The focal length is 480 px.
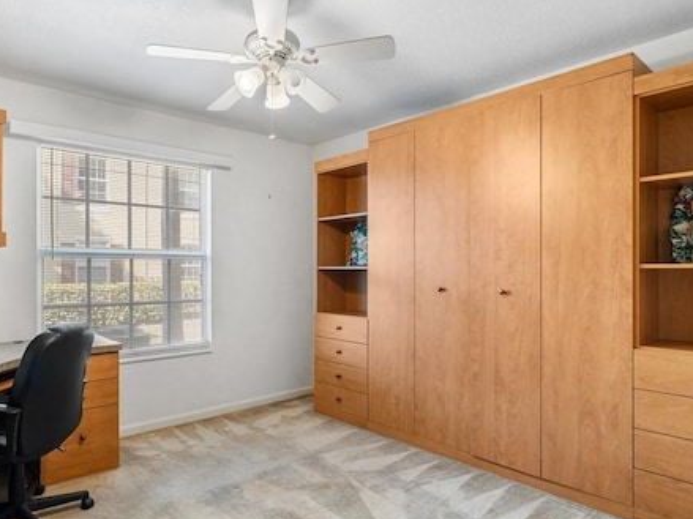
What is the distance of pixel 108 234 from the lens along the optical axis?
330 cm

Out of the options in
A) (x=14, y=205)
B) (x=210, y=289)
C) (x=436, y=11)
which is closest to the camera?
(x=436, y=11)

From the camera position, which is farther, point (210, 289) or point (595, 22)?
point (210, 289)

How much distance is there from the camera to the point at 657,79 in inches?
95.3

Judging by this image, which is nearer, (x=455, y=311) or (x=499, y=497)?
(x=499, y=497)

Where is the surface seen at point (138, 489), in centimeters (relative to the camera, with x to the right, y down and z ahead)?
(-114, 126, 243)

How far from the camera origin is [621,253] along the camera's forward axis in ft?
8.12

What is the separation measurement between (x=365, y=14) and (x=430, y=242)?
4.75ft

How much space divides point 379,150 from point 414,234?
696 mm

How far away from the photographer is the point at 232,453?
9.91 feet

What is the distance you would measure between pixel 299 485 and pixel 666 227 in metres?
2.38

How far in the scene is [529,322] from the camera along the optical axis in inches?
109

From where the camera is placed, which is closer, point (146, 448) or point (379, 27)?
point (379, 27)

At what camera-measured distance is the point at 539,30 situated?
2.63 meters

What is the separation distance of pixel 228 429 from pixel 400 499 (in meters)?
1.54

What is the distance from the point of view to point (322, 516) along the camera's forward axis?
2272 millimetres

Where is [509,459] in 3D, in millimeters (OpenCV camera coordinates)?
(922, 1162, 2821)

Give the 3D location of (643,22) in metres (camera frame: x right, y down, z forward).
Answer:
(1.44, -1.16, 2.60)

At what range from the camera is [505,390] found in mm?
2850

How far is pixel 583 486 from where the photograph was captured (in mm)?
2543

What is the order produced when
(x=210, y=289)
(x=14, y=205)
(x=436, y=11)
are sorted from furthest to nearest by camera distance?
(x=210, y=289) > (x=14, y=205) > (x=436, y=11)

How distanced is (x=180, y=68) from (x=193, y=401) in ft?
8.08

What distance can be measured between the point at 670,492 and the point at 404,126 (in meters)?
2.51
